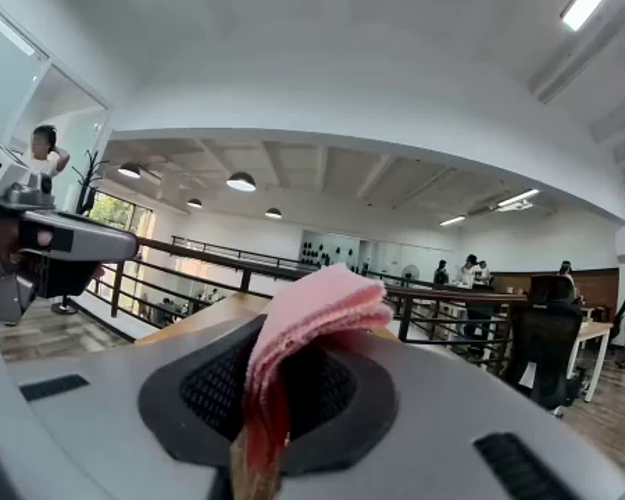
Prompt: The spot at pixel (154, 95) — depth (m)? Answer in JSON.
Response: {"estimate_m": 1.55}

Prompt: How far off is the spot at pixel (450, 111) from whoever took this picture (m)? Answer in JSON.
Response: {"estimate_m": 1.57}

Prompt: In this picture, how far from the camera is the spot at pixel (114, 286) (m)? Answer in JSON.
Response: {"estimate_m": 1.52}

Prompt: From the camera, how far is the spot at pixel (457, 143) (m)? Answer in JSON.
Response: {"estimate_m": 1.55}

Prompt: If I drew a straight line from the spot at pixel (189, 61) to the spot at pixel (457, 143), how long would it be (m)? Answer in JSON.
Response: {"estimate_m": 2.91}

